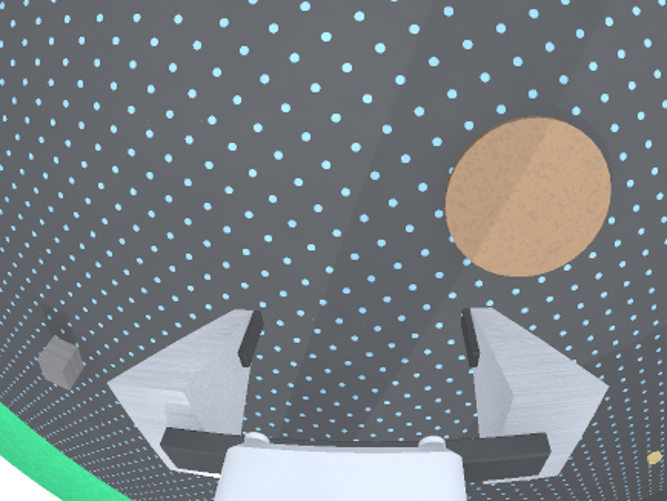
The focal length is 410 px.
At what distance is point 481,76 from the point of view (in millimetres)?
166

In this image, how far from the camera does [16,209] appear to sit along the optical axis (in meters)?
0.240

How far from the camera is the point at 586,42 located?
0.482 feet

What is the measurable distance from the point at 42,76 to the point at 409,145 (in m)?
0.218

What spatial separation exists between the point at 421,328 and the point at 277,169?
130mm

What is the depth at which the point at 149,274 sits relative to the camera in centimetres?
25.3

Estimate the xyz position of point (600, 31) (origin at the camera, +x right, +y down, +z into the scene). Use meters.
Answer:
(0.119, -0.105, 0.143)

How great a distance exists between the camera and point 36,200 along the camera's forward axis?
0.233 meters

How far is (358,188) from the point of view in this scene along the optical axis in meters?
0.205

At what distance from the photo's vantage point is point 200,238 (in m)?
0.233

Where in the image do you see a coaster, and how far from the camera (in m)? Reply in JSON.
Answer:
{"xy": [527, 195], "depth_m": 0.189}

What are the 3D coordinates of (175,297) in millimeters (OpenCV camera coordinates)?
(-106, 30, 260)

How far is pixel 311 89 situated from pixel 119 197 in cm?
13.3

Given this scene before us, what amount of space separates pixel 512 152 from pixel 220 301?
0.194 m

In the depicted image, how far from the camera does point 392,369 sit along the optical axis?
0.892 feet

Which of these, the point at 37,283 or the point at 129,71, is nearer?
the point at 129,71

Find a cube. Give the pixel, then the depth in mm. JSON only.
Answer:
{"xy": [60, 363], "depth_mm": 290}
